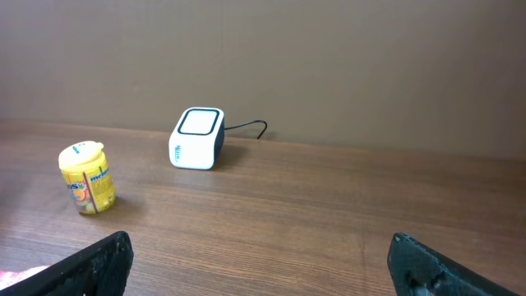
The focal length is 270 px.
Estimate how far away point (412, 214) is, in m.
0.405
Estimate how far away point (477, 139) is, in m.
0.572
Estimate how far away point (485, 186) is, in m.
0.476
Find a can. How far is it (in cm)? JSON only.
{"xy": [83, 164], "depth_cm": 36.3}
